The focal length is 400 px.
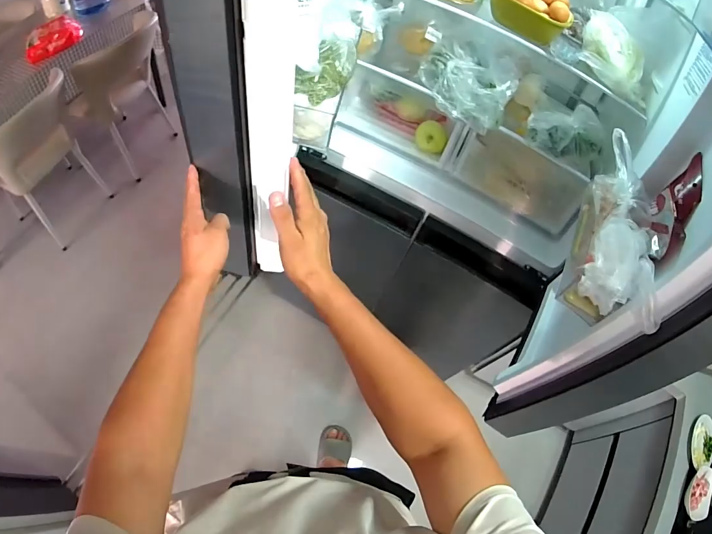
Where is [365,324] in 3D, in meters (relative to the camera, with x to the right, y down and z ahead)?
(0.012, 0.066, 0.454)

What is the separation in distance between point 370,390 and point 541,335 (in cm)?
47.5

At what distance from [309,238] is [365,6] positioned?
612 mm

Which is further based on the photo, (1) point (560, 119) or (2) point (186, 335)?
(1) point (560, 119)

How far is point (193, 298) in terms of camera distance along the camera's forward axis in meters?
0.448

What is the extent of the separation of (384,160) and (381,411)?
2.191 feet

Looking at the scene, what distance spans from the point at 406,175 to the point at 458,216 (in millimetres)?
161

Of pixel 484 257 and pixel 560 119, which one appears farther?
pixel 484 257

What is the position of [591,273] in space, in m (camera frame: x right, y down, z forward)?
(0.280, 0.010, 0.409)

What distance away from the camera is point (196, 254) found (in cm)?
46.3

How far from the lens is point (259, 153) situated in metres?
0.498

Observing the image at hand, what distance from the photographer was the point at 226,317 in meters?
1.531

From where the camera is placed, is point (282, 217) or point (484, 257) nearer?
point (282, 217)

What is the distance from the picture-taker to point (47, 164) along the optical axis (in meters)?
1.223

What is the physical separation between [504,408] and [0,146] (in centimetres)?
175.9

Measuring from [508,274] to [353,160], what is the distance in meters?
0.484

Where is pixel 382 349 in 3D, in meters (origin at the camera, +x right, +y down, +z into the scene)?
(0.032, 0.092, 0.444)

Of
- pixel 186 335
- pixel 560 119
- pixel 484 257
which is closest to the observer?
pixel 186 335

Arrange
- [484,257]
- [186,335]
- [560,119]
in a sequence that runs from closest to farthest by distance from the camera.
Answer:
[186,335], [560,119], [484,257]

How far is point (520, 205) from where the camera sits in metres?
0.896

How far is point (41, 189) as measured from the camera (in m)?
1.656

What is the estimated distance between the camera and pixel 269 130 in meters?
0.464

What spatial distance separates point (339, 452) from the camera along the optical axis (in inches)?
53.32
